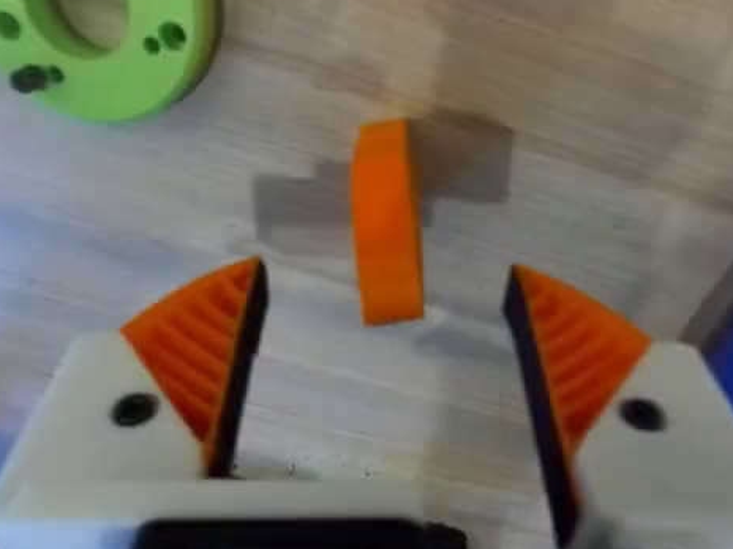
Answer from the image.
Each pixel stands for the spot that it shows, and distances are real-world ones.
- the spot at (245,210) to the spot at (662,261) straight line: 20 cm.
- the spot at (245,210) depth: 27 cm.
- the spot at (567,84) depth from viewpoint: 23 cm.
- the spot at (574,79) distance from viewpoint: 23 cm.
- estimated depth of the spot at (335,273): 28 cm.
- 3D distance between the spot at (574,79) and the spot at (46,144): 23 cm.
